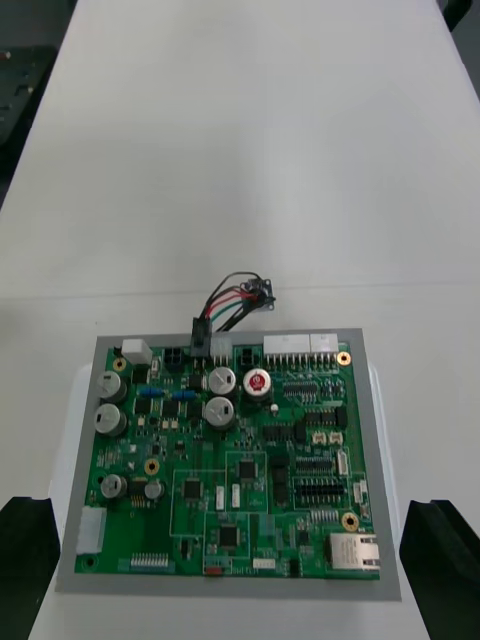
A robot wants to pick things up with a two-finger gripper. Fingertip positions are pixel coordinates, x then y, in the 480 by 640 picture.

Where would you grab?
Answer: [[223, 356], [223, 451]]

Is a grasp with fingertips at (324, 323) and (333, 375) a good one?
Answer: Yes

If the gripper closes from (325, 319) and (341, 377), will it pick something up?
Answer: Yes

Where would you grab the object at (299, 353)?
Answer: [[250, 336], [351, 345]]

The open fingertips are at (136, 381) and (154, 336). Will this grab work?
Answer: Yes

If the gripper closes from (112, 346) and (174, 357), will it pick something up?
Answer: Yes

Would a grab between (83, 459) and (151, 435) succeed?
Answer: No

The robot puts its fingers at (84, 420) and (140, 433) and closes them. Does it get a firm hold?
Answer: Yes

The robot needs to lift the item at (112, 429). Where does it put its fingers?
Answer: [[66, 424], [161, 424]]

